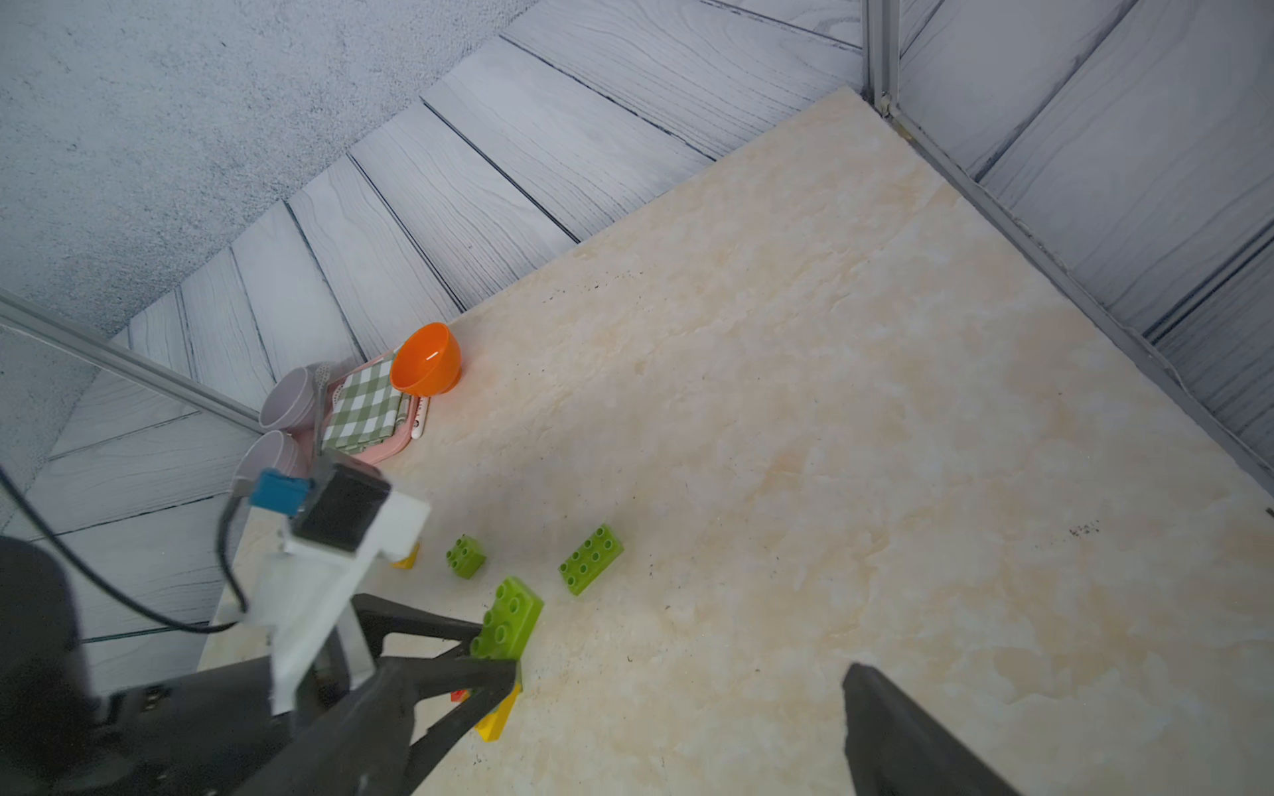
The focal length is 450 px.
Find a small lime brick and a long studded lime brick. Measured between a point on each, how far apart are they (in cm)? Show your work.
Small lime brick: pixel (466, 556), depth: about 48.3 cm
Long studded lime brick: pixel (599, 551), depth: about 41.8 cm
Offset in the image plane: about 15.0 cm
Depth offset = 48.3 - 41.8 = 6.5 cm
Straight-line distance = sqrt(offset in the image plane^2 + depth offset^2) = sqrt(15.0^2 + 6.5^2) = 16.3 cm
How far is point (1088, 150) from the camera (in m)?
0.319
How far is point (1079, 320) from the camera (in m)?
0.337
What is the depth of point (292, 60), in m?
0.511
